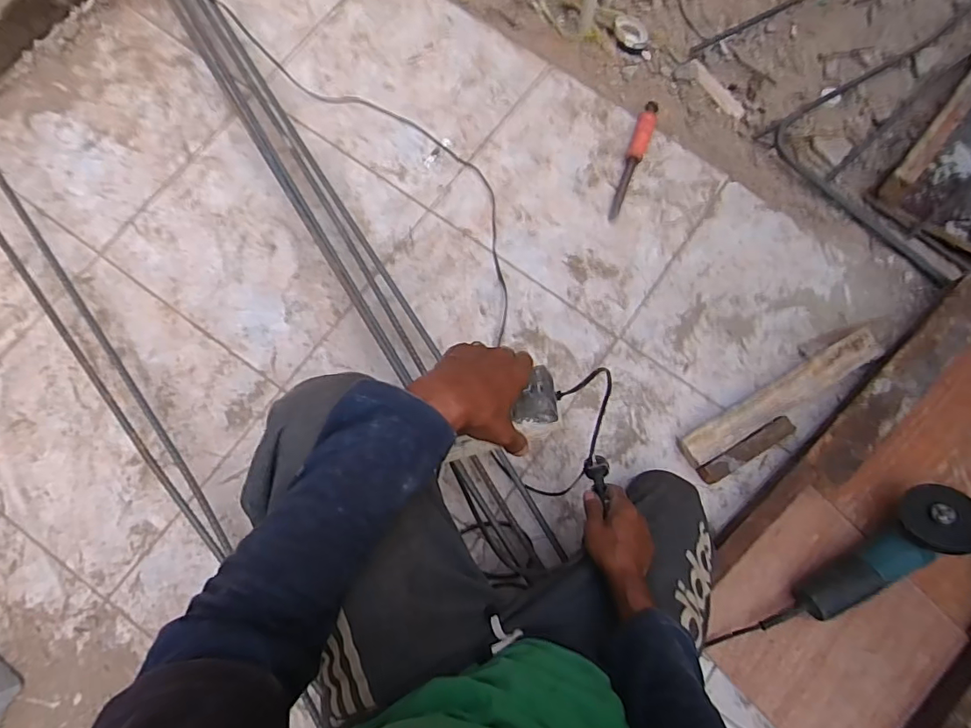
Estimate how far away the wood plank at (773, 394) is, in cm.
80.7
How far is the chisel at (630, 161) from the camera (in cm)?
91.6
